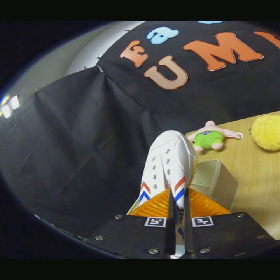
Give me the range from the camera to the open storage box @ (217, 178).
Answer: 174 mm
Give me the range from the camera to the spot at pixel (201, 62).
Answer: 493 mm
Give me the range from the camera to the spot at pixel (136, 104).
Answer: 997 mm
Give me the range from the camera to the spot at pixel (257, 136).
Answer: 249 mm
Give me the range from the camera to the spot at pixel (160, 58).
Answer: 610 mm
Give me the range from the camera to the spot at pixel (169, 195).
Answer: 110 mm
